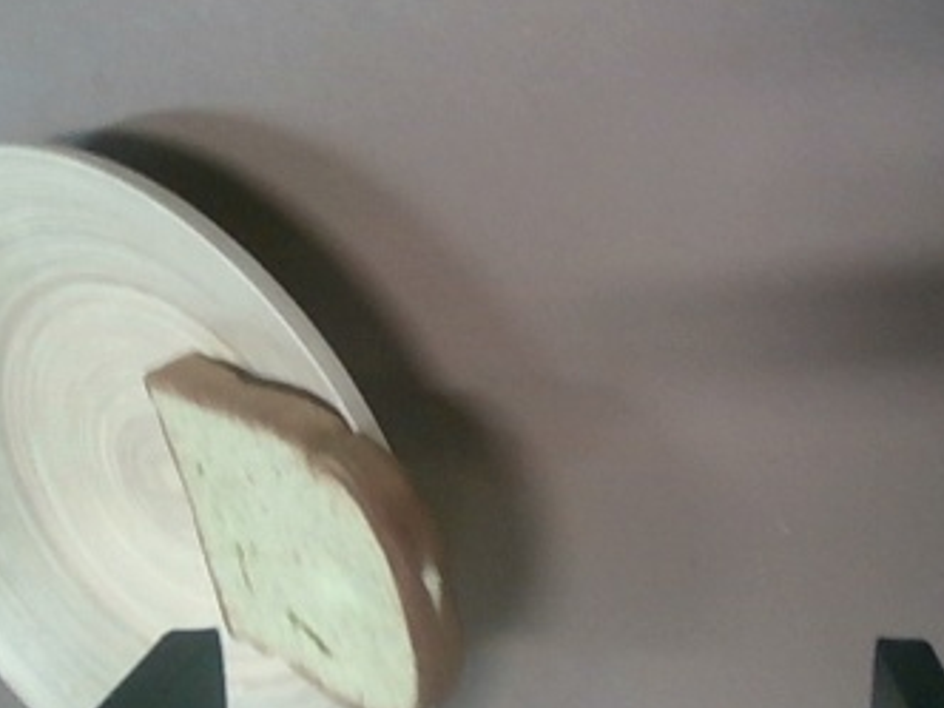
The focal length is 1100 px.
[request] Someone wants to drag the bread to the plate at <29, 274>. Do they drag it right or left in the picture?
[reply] left
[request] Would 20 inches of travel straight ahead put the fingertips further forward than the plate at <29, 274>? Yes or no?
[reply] yes
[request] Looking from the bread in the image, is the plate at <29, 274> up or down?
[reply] up
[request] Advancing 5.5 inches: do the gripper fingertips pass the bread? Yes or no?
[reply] no
